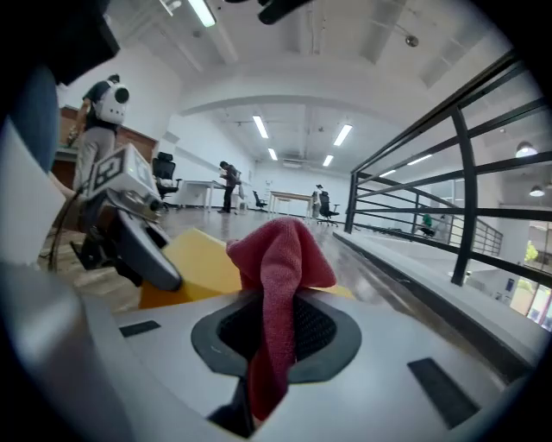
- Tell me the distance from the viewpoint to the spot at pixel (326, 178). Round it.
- Around 222 in.
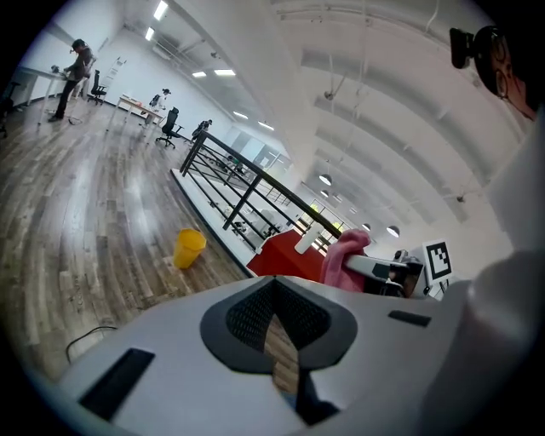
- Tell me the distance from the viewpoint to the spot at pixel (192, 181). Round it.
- Around 85 in.
